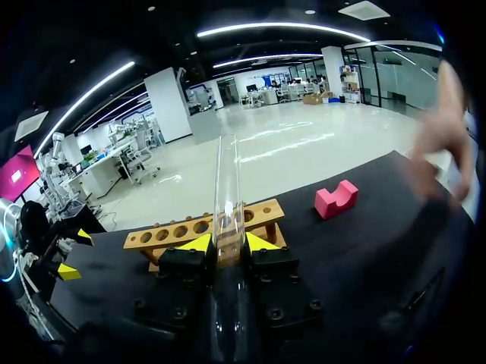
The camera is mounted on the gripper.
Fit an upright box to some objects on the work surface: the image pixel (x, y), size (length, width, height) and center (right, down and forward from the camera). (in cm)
pink block: [328, 205], [8.8, 3.7, 3.8], [17.5, 3.8, 26.0] cm

